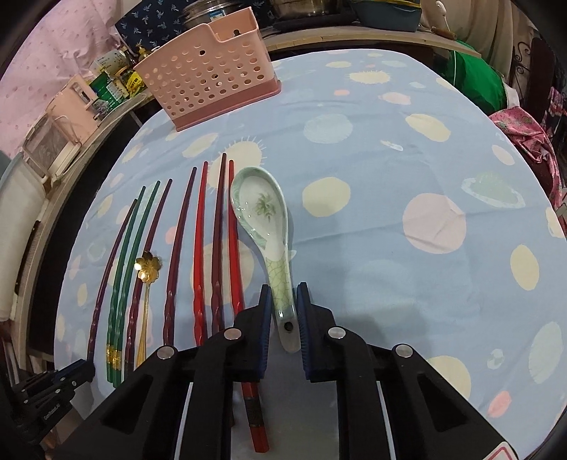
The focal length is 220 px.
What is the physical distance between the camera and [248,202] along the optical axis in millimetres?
140

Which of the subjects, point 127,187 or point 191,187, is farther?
point 127,187

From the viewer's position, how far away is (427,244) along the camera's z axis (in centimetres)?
11.4

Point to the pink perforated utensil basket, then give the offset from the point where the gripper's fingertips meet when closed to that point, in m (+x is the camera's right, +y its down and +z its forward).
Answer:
(209,81), offset (-0.105, -0.252, 0.104)

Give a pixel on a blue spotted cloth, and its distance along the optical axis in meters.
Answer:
(407, 212), 0.128 meters

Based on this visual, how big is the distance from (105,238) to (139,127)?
0.55 metres

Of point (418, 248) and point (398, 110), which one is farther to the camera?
point (398, 110)

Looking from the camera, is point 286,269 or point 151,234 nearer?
point 286,269

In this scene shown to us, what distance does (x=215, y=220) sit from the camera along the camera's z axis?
0.561ft

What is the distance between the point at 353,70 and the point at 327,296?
0.34 meters

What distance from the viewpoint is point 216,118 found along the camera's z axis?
0.28 metres

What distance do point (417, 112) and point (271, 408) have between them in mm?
285

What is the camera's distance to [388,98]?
0.20 meters

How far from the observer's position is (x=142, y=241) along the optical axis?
193 mm

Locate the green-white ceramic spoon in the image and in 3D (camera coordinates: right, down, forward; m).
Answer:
[262,212], at (-0.014, -0.016, 0.137)

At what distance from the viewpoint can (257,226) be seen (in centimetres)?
13.8

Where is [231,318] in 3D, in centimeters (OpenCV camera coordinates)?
(-3.4, 5.1, 13.0)

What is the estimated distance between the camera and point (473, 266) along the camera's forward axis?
0.321 feet

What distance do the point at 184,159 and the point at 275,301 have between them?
0.708ft

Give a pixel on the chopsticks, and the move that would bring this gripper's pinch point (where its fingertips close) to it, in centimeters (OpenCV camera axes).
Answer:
[216, 241], offset (-5.2, -3.4, 3.0)

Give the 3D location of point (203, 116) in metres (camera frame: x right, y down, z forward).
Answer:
(-0.125, -0.187, 0.283)
